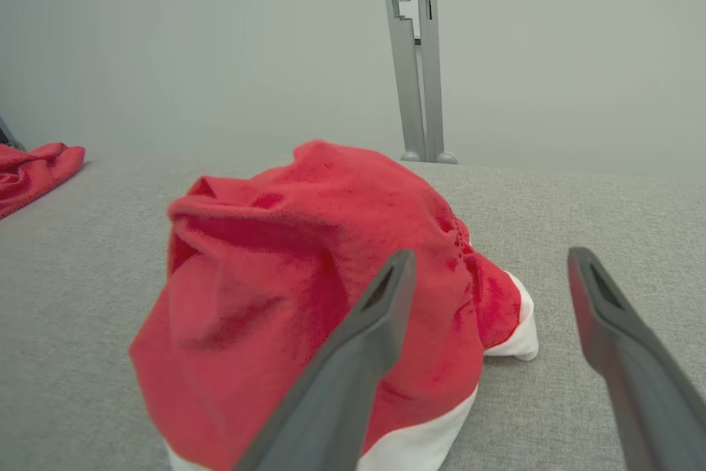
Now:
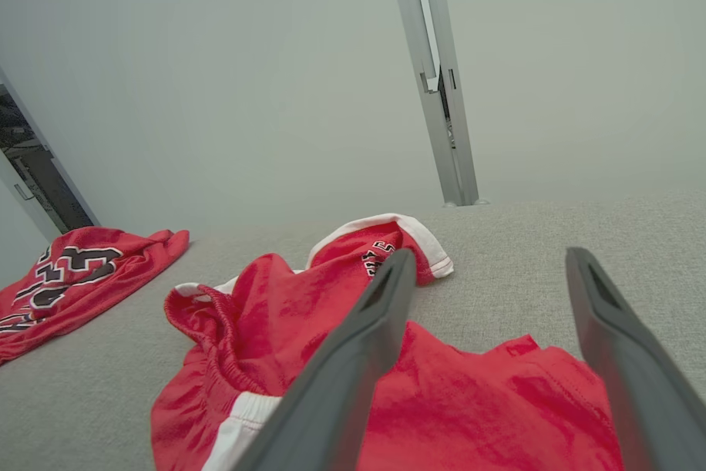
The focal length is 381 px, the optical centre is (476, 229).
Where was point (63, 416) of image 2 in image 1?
out of view
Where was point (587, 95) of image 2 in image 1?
[579, 53]
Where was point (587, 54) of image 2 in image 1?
[587, 3]
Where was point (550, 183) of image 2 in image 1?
[523, 145]
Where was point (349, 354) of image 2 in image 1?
on the gripper
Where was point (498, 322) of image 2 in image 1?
hidden
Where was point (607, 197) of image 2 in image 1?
[584, 178]
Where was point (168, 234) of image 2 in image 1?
[59, 149]
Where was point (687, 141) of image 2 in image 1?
[674, 122]
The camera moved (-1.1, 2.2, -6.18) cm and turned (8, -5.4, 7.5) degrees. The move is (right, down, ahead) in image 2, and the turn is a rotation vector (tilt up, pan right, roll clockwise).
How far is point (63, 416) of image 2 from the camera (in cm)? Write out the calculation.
Same point in image 1: out of view, so can't triangulate
Estimated depth ≈ 26.8 cm
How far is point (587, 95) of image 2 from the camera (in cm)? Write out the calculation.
Same point in image 1: (579, 53)
Lens distortion: small
Without the rotation = (579, 53) rotated by (-8, 5.4, -7.5) degrees = (592, 97)
Disparity in x = 592 - 587 = 5 px, too small to triangulate
Estimated depth ≈ 67.0 cm
